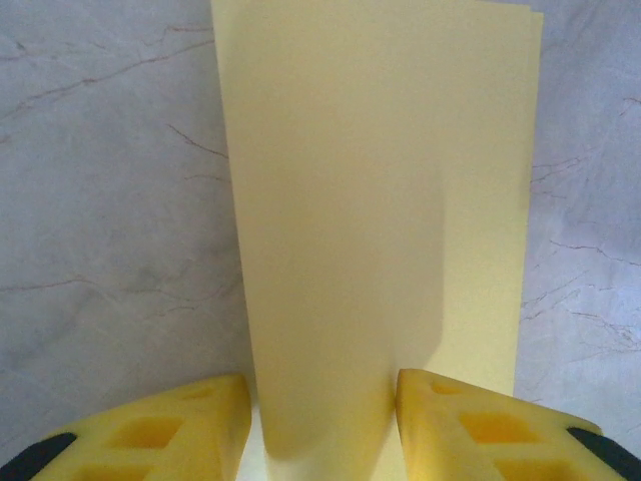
1. dist the paper at (382, 180) to the point at (68, 97), in centimeters? Format: JSON
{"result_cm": 6.5}
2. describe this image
A yellow gripper with two fingers is over a folded pale yellow sheet of paper on a grey marble-look surface.
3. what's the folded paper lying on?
a grey marbled surface
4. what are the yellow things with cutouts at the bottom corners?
gripper fingers
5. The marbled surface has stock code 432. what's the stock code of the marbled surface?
432
